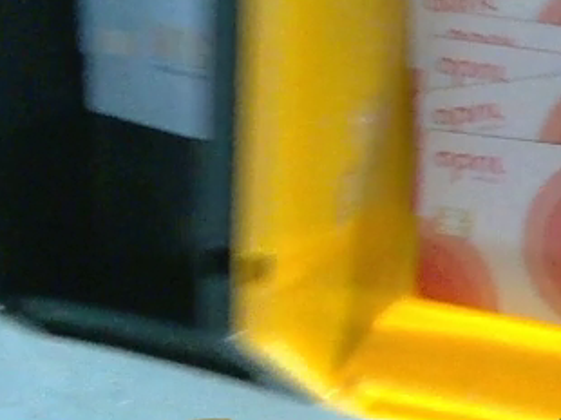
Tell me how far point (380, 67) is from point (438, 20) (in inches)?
1.00

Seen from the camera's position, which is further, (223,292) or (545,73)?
(545,73)

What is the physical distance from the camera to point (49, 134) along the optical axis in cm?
26.2

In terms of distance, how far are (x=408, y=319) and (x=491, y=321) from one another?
0.025 m

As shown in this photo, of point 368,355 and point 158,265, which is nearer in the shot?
point 368,355

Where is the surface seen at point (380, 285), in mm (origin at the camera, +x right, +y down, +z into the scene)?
(30, 23, 213)

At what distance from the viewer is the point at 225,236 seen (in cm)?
17.1

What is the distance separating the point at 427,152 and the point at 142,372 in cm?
15.5

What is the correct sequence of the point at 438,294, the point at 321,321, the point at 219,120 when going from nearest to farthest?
the point at 219,120
the point at 321,321
the point at 438,294

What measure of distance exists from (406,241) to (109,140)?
12.1 centimetres

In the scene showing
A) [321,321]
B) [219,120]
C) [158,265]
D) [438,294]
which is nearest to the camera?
[219,120]

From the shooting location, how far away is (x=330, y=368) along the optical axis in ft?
0.634

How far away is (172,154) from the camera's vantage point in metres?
0.265

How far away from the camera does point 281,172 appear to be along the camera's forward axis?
0.167 metres

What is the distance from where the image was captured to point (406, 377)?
0.193 metres

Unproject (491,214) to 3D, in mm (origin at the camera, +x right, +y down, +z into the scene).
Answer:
(64, 1, 210)

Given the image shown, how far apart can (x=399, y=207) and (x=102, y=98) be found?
0.400 feet

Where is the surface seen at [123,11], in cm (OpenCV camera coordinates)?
(-5.5, -7.0, 26.0)

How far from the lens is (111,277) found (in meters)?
0.252

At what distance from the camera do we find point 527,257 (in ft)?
0.674

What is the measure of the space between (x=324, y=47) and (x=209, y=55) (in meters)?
0.029

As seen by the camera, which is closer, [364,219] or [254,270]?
[254,270]

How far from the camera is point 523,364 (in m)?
0.187
